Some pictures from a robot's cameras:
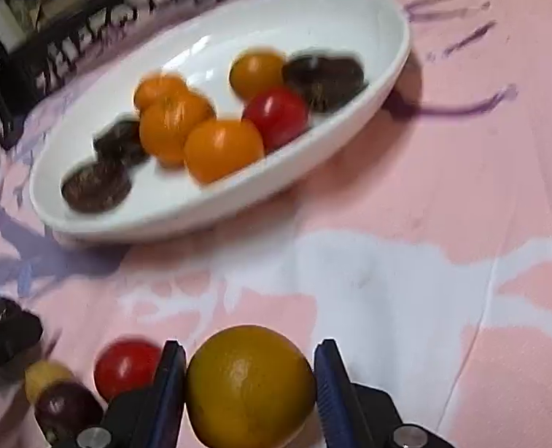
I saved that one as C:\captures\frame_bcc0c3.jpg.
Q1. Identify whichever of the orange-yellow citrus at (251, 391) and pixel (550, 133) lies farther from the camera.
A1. pixel (550, 133)

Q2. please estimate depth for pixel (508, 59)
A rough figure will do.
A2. 22 centimetres

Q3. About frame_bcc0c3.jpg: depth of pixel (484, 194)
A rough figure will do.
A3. 17 centimetres

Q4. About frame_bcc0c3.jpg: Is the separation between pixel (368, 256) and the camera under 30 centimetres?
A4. yes

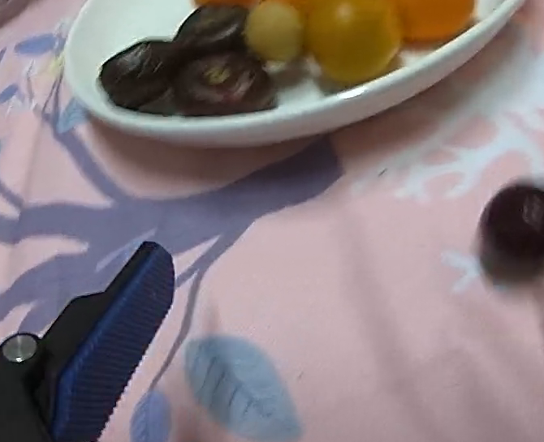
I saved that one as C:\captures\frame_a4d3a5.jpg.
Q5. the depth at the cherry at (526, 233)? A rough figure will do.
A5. 12 centimetres

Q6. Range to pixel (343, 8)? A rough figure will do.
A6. 17 centimetres

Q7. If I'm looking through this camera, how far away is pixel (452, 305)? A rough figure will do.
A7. 14 centimetres

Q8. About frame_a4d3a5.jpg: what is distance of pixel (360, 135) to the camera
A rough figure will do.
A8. 19 centimetres

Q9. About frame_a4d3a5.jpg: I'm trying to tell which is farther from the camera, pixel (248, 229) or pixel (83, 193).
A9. pixel (83, 193)

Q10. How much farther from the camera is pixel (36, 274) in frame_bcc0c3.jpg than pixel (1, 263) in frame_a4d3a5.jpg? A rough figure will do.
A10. 4 centimetres

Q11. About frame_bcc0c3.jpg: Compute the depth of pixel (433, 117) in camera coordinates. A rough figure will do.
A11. 21 centimetres

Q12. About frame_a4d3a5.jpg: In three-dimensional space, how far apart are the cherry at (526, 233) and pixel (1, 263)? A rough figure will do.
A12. 22 centimetres

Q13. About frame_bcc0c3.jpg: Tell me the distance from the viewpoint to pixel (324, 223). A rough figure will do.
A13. 19 centimetres

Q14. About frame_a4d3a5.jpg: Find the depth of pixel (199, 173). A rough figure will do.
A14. 21 centimetres

